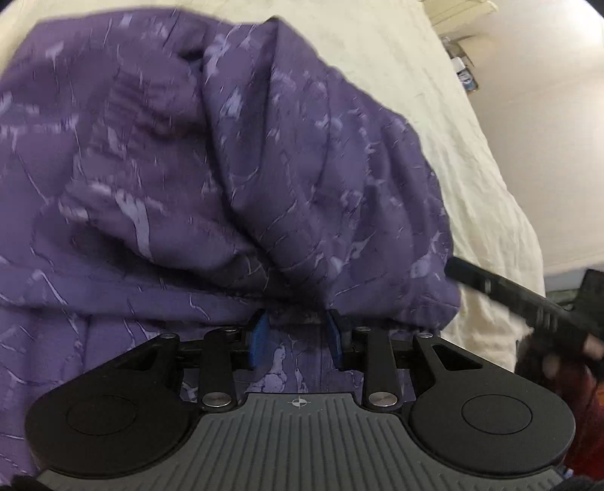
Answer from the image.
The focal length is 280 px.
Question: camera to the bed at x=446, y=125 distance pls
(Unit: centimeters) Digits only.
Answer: 45.4

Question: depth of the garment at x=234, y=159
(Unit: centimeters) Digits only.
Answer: 11.8

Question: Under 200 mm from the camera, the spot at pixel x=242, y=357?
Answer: Yes

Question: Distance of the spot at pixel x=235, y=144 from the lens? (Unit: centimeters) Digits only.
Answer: 11.8

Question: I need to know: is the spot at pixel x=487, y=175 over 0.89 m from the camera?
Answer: No

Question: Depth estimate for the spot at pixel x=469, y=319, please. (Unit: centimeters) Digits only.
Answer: 36.0

